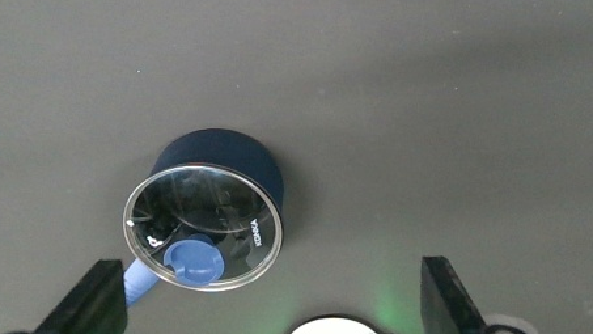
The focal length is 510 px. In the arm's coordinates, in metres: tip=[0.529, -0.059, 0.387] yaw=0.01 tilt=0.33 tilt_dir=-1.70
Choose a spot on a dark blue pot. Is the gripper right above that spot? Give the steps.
Dark blue pot: at (212, 212)
Spot straight below the gripper: (312, 6)
Gap right in the image ≈ -0.105 m
Gap up in the image ≈ -0.195 m
Image right, in the arm's axes = (cos(yaw), sin(yaw)) = (cos(0.01), sin(0.01)) = (1.000, 0.010)
Image up, in the arm's axes = (-sin(yaw), cos(yaw)) = (-0.010, 1.000)
Move = gap right × image right + gap up × image up = -0.105 × (1.000, 0.010) + (-0.195) × (-0.010, 1.000) = (-0.103, -0.196) m
New position = tip + move = (0.529, -0.059) + (-0.103, -0.196) = (0.426, -0.255) m
Distance to move = √((-0.103)² + (-0.196)²) = 0.221 m
Lined up (within 0.02 m)? 0.221 ≥ 0.02, so no
